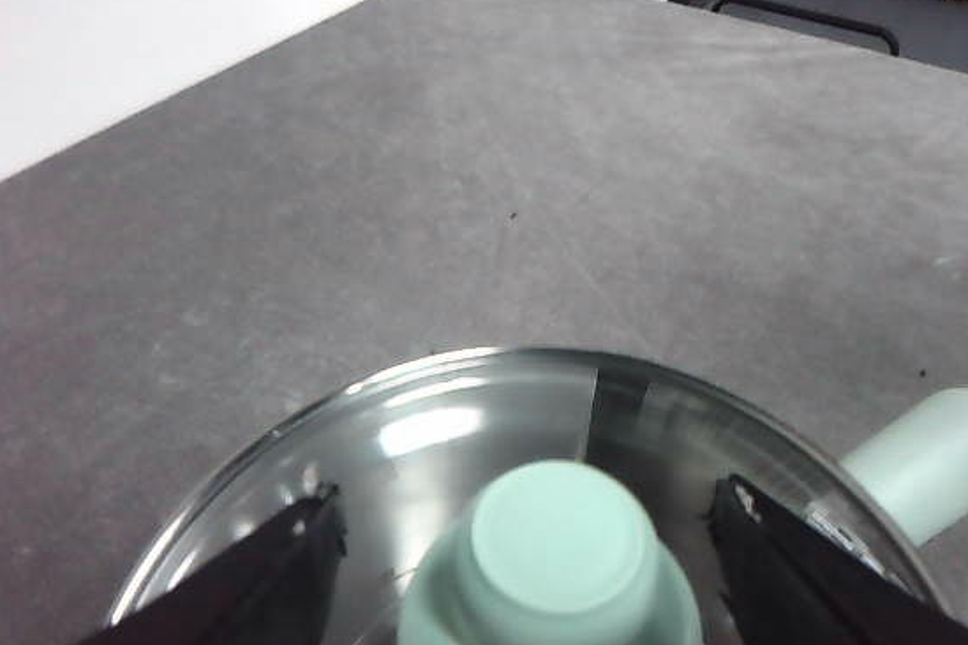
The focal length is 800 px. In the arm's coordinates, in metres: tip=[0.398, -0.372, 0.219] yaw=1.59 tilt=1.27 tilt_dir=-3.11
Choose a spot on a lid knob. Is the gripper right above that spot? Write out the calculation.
Lid knob: pixel (552, 603)
Going straight down, the gripper lands at: (538, 505)
Gap right in the image ≈ 0.002 m
Gap up in the image ≈ -0.017 m
Image right, in the arm's axes = (cos(yaw), sin(yaw)) = (cos(1.59), sin(1.59)) = (-0.019, 1.000)
Image up, in the arm's axes = (-sin(yaw), cos(yaw)) = (-1.000, -0.019)
Move = gap right × image right + gap up × image up = 0.002 × (-0.019, 1.000) + (-0.017) × (-1.000, -0.019) = (0.017, 0.002) m
Target = tip + move = (0.398, -0.372) + (0.017, 0.002) = (0.415, -0.370) m
Length of the move = √(0.017² + 0.002²) = 0.017 m
Lined up (within 0.02 m)? 0.017 < 0.02, so yes
